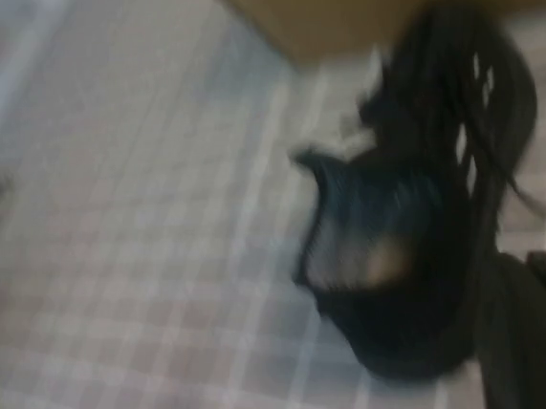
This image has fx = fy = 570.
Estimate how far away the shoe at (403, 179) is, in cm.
36.5
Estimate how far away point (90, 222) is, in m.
0.600
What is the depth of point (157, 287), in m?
0.488
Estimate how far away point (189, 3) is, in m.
0.725
